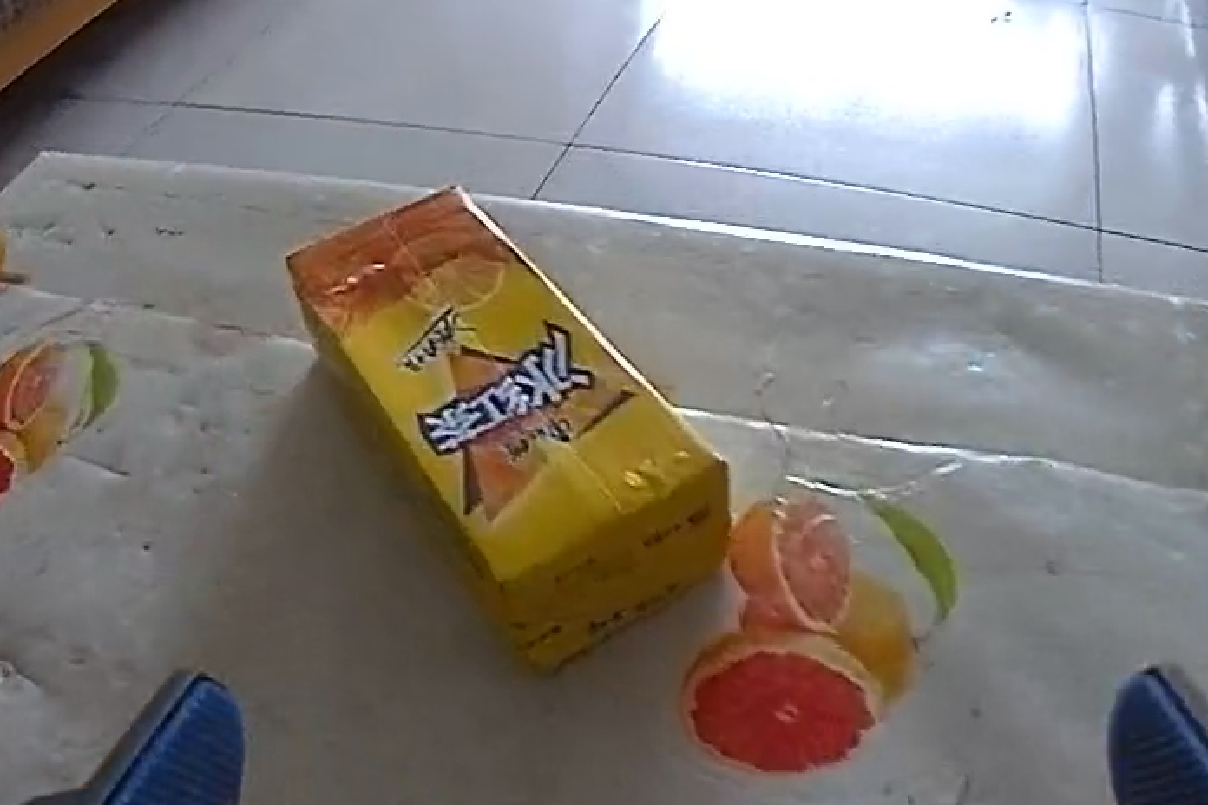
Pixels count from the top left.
object width the yellow orange-drink carton ... 5.4cm
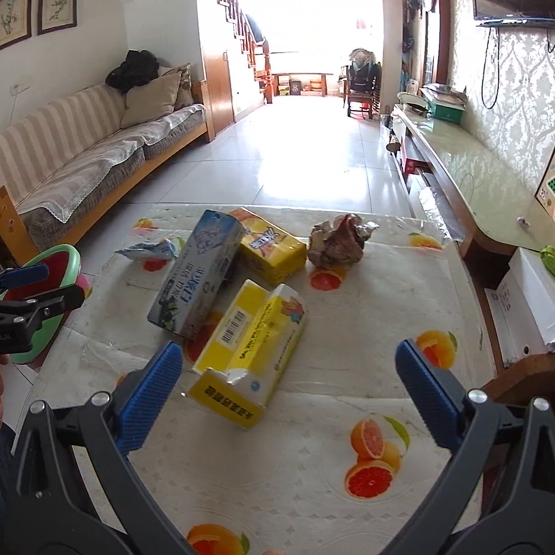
object width the yellow carton seen at (242,361) ... 7.2cm
